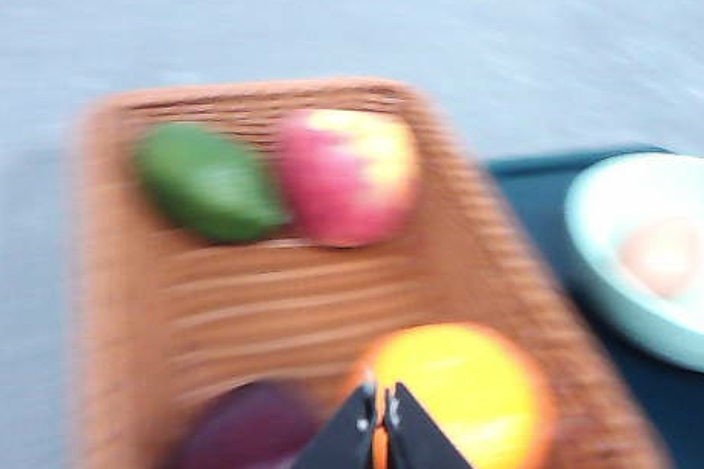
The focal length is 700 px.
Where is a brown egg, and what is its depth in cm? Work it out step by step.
Pixel: (663, 252)
Endpoints: (641, 228), (691, 278)
Apparent size = √((691 − 641)² + (278 − 228)²) = 71 px
Physical size ≈ 4.0 cm
Depth = focal length × physical size ÷ apparent size = 700 × 4.0 ÷ 71 = 39.4 cm
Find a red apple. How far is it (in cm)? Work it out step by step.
Pixel: (348, 162)
Endpoints: (348, 111), (348, 245)
Apparent size = 245 − 111 = 134 px
Physical size ≈ 7.1 cm
Depth = focal length × physical size ÷ apparent size = 700 × 7.1 ÷ 134 = 37.1 cm
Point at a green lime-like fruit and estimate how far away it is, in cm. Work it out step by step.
Pixel: (208, 180)
Endpoints: (136, 150), (286, 219)
Apparent size = √((286 − 136)² + (219 − 150)²) = 165 px
Physical size ≈ 8.4 cm
Depth = focal length × physical size ÷ apparent size = 700 × 8.4 ÷ 165 = 35.6 cm
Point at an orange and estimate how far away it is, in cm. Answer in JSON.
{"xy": [478, 385], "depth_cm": 26.1}
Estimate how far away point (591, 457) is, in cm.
26.7
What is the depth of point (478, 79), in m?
0.56
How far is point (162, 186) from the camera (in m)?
0.35
